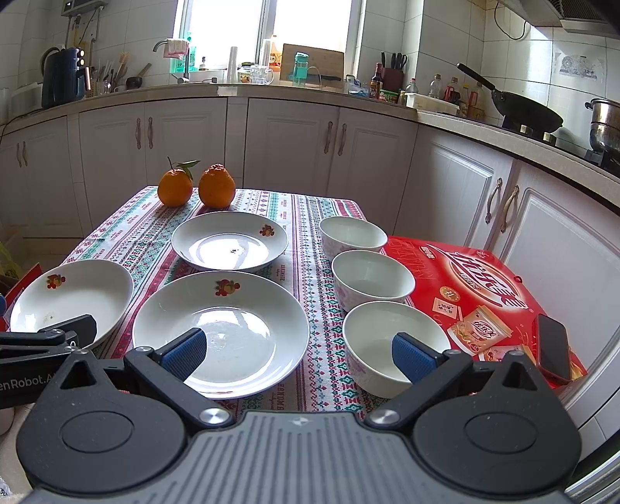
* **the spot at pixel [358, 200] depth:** 133.0 centimeters.
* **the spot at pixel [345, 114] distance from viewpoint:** 109.8 centimeters.
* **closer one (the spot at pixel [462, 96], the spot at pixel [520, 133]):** The spot at pixel [520, 133].
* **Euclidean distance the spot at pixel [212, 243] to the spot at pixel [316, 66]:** 137.6 centimeters.
